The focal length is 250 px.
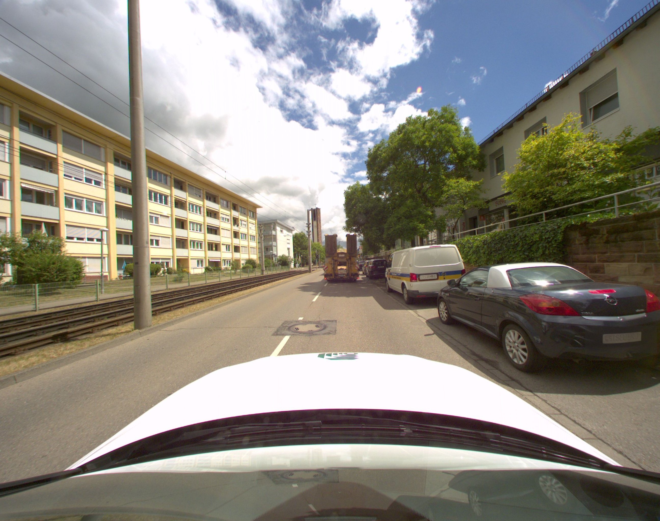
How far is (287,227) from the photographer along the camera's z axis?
248ft

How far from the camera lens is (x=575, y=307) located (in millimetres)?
2934

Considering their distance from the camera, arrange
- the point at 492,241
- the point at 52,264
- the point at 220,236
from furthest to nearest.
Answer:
the point at 220,236, the point at 52,264, the point at 492,241

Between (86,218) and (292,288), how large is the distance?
70.8 feet

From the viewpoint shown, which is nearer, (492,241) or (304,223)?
(492,241)

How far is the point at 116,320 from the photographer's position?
24.3ft

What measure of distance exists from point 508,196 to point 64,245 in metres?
25.4

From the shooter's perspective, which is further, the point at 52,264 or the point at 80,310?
the point at 52,264

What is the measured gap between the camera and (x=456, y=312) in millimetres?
5223

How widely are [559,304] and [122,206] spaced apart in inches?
1319

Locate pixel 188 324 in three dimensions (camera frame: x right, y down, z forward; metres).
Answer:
(-3.77, 1.66, 6.36)

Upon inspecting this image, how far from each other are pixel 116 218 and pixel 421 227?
2881 cm

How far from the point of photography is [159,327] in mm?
5833

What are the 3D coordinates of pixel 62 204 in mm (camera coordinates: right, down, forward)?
(-22238, -4410, 20191)

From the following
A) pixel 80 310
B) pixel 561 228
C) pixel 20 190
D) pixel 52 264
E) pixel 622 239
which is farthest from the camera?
pixel 20 190

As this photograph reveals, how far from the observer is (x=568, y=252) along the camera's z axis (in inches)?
207

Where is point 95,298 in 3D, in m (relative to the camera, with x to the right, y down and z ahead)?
(-13.69, 2.23, 14.15)

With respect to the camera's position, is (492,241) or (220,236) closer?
(492,241)

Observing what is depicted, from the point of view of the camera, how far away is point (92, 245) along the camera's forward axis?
22.4 meters

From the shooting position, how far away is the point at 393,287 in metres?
10.8

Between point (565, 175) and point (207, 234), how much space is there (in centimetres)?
4086

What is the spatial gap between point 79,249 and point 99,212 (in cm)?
432

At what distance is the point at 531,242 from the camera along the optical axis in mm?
6072
